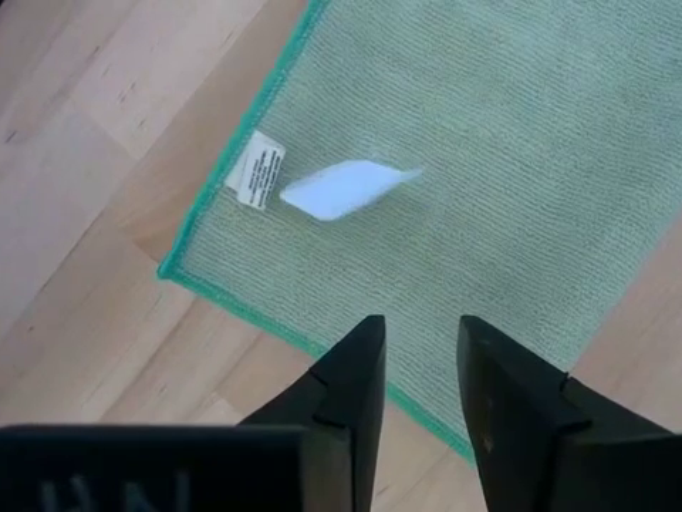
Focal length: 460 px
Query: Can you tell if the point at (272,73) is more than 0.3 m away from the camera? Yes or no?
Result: no
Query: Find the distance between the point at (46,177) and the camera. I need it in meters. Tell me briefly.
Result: The z-distance from the camera to the point at (46,177) is 0.216 m.
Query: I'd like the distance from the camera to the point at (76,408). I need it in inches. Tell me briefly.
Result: Looking through the camera, the point at (76,408) is about 8.4 in away.
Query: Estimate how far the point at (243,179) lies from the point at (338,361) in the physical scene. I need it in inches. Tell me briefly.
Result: The distance of the point at (338,361) from the point at (243,179) is about 5.5 in.
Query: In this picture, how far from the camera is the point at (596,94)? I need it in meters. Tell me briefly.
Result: The distance between the lens and the point at (596,94) is 0.176 m.
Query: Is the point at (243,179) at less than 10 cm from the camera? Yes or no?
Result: no
